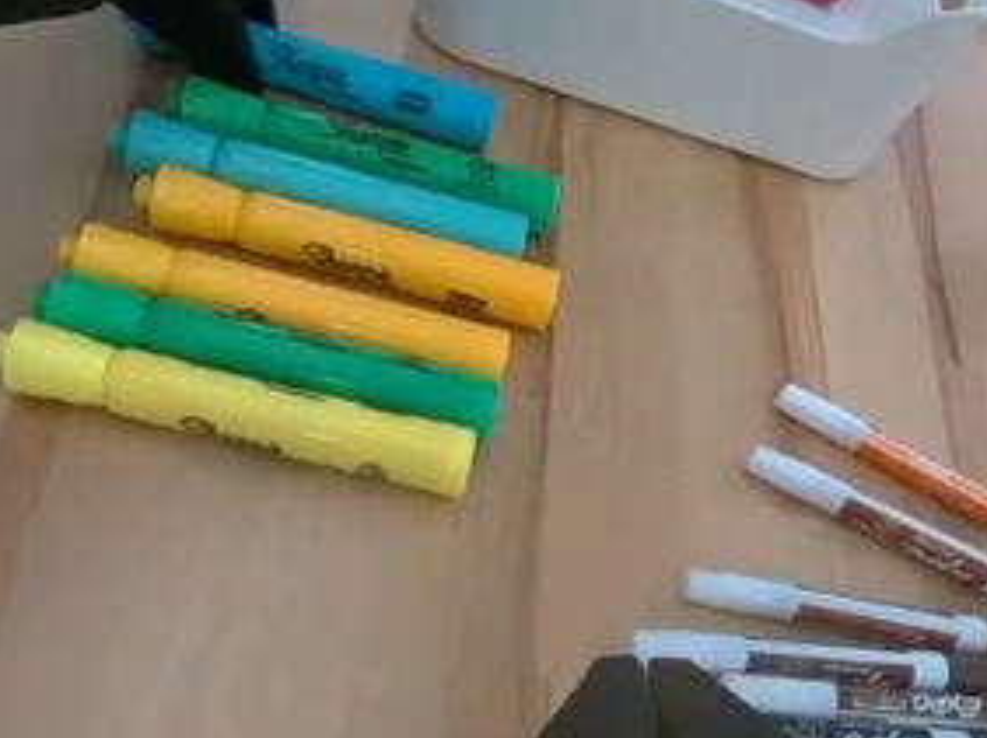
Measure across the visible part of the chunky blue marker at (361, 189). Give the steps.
Physical size ≈ 12.1 cm
Edge pixels: (113, 136), (527, 226)
Apparent size = √((527 - 113)² + (226 - 136)²) = 424 px
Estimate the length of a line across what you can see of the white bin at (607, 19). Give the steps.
Physical size ≈ 18.8 cm
Edge pixels: (421, 27), (981, 27)
Apparent size = 981 - 421 = 560 px
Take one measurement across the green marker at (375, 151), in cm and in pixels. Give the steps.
Physical size ≈ 11.8 cm
Edge pixels: (176, 90), (557, 208)
Apparent size = √((557 - 176)² + (208 - 90)²) = 399 px
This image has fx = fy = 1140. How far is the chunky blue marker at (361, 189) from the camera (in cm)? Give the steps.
Distance = focal length · physical size / apparent size = 1140 · 12.1 / 424 = 32.5 cm
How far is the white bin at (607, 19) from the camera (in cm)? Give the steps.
Distance = focal length · physical size / apparent size = 1140 · 18.8 / 560 = 38.3 cm
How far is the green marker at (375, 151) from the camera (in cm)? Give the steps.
Distance = focal length · physical size / apparent size = 1140 · 11.8 / 399 = 33.7 cm
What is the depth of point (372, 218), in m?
0.33
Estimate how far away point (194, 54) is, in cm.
33.8
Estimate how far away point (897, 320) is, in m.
0.39
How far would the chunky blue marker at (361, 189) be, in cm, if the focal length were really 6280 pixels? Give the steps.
Distance = focal length · physical size / apparent size = 6280 · 12.1 / 424 = 179.2 cm
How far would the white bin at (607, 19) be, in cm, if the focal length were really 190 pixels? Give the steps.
Distance = focal length · physical size / apparent size = 190 · 18.8 / 560 = 6.4 cm
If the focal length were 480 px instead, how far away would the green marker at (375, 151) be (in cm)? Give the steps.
Distance = focal length · physical size / apparent size = 480 · 11.8 / 399 = 14.2 cm
